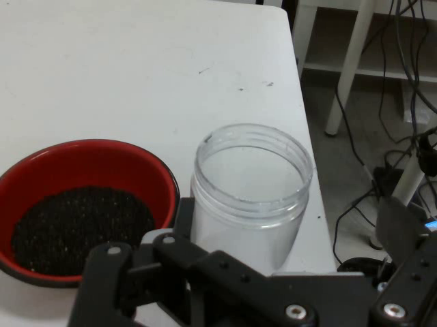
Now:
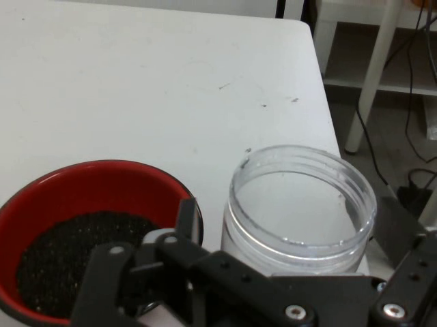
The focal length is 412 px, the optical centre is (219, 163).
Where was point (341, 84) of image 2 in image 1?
[322, 68]
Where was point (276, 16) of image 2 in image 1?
[256, 2]
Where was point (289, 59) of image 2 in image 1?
[266, 45]
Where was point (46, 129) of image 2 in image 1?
[33, 111]
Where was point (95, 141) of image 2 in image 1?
[80, 122]
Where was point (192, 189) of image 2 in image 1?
[171, 166]
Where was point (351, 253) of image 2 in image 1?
[291, 208]
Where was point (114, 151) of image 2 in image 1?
[99, 132]
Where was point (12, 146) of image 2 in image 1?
[2, 127]
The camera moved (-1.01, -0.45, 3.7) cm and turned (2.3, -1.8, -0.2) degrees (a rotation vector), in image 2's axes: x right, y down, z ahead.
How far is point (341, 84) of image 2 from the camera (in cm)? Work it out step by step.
Match in image 1: (322, 68)
Lens distortion: small
Without the rotation = (322, 68) rotated by (-2.3, 1.8, 0.2) degrees = (335, 85)
Parallax in x = 335 − 341 = -6 px, too small to triangulate
Depth ≈ 128.2 cm
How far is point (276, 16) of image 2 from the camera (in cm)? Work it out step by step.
Match in image 1: (256, 2)
Lens distortion: small
Without the rotation = (256, 2) rotated by (-2.3, 1.8, 0.2) degrees = (269, 20)
Parallax in x = 269 − 276 = -7 px, too small to triangulate
Depth ≈ 91.3 cm
